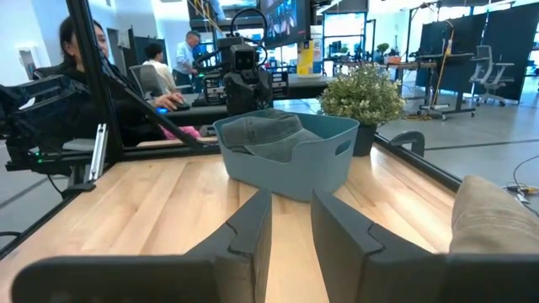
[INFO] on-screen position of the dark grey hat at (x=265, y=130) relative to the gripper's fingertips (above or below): above
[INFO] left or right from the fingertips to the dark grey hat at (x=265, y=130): left
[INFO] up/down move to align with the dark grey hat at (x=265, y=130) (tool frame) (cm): 8 down
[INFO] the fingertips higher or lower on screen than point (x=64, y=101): lower
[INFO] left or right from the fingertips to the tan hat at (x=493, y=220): right
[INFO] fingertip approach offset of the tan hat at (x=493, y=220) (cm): 6
